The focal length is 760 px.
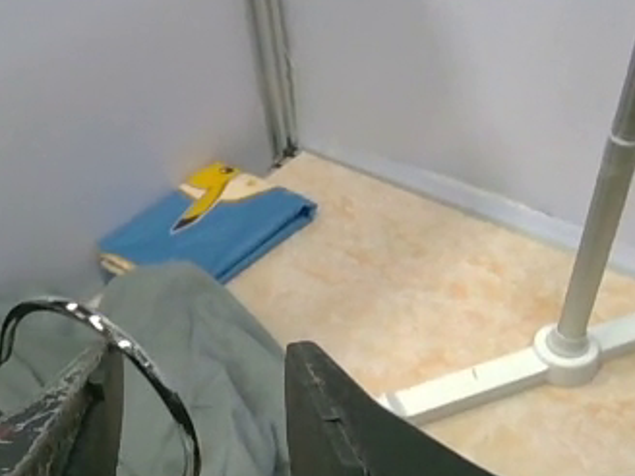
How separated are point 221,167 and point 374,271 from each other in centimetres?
29.6

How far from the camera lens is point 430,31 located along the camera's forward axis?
880 millimetres

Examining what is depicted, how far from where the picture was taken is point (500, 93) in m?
0.87

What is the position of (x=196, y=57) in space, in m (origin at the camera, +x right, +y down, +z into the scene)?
(-0.154, -0.229, 0.959)

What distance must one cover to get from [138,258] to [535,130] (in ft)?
1.57

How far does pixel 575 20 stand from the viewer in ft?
2.50

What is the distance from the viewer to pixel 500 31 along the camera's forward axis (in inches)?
32.36

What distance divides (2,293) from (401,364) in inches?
17.61

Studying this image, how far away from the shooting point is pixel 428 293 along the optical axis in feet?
2.76

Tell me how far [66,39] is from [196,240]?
0.928ft

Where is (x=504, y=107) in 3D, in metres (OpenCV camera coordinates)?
(0.204, -0.144, 0.874)

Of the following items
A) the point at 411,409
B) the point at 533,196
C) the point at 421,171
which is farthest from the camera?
the point at 421,171

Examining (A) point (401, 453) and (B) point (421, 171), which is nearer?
(A) point (401, 453)

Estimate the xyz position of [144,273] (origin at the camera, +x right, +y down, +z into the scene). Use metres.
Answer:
(-0.187, 0.039, 0.804)

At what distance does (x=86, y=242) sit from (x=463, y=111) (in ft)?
1.58

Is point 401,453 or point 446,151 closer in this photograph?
point 401,453

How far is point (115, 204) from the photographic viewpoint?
0.94 meters

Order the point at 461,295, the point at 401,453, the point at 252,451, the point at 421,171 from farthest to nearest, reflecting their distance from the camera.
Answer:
the point at 421,171 → the point at 461,295 → the point at 252,451 → the point at 401,453

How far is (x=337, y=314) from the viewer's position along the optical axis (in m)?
0.83

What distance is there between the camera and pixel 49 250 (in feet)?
2.90

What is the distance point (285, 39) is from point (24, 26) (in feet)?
1.25

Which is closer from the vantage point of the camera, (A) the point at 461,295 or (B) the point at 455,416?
(B) the point at 455,416

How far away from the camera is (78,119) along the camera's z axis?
0.85 metres
